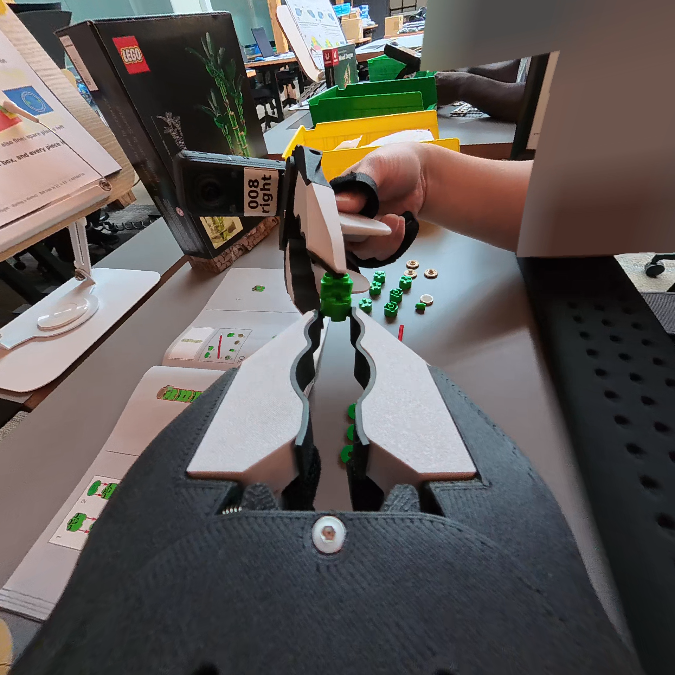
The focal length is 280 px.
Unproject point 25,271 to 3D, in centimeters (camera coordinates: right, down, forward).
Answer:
(-219.2, -46.3, 198.8)

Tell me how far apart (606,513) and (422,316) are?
0.21m

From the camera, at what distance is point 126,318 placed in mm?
391

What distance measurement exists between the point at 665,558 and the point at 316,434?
0.22m

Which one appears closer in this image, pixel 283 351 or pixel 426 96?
pixel 283 351

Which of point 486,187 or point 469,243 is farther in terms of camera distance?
point 469,243

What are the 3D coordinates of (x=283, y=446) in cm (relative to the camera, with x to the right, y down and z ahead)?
(-1.3, 2.7, 6.9)

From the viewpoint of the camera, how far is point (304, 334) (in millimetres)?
112

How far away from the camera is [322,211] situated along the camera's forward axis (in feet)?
0.49

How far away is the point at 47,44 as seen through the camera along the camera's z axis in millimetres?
1169

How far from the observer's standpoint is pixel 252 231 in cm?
47.0

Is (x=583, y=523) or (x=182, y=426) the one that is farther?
(x=583, y=523)

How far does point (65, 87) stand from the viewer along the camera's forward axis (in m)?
0.33

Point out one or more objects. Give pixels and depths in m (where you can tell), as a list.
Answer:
- red rod [401, 332]
- green bin [372, 98]: 0.650 m
- black perforated chair [602, 402]: 0.216 m
- yellow bin [365, 139]
- white document stand [70, 312]: 0.387 m
- grey table [456, 347]: 0.293 m

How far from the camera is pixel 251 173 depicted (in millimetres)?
230

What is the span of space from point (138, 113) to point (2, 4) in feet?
0.56

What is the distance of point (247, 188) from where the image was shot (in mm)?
236

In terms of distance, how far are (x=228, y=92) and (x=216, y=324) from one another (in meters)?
0.31
